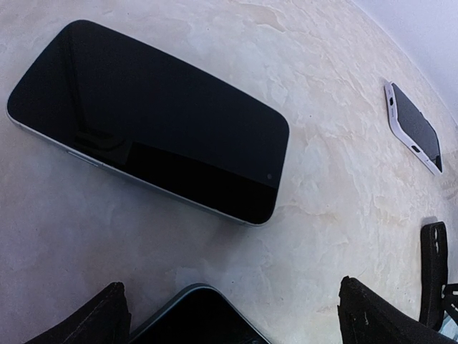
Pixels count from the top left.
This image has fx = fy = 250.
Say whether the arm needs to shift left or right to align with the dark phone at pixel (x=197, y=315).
Left.
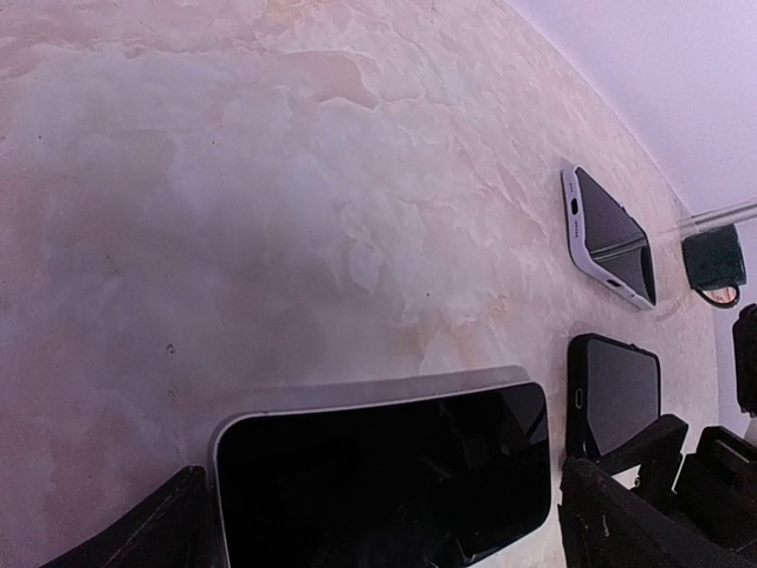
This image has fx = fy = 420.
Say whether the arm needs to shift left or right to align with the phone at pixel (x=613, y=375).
Right.
